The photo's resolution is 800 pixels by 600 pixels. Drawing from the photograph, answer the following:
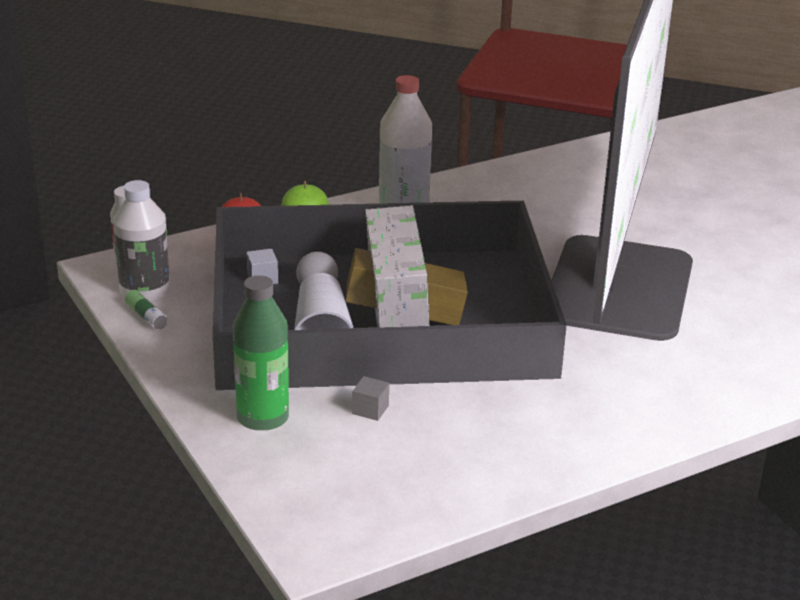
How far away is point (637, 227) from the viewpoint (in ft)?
6.565

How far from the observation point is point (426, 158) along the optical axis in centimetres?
193.4

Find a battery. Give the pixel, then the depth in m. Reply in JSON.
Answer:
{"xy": [146, 309], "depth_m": 1.758}

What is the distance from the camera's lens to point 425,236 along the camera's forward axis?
1909 millimetres

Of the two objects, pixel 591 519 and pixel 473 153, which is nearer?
pixel 591 519

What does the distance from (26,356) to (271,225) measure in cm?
164.0

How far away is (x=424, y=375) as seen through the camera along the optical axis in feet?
5.473

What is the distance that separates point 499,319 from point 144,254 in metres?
0.443

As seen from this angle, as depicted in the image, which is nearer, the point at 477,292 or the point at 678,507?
the point at 477,292

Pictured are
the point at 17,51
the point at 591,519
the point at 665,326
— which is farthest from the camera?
the point at 17,51

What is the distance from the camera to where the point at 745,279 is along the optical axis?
74.39 inches

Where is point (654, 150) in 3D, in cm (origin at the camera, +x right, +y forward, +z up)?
(38.7, 220.7, 22.8)

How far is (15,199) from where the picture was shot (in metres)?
3.379

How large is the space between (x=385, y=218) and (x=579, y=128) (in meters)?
2.761

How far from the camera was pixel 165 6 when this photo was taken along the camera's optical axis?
525.0cm

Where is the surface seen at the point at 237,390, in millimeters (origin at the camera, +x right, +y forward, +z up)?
(-177, 1581, -99)

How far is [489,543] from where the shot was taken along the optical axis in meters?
1.473

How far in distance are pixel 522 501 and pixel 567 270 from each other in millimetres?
461
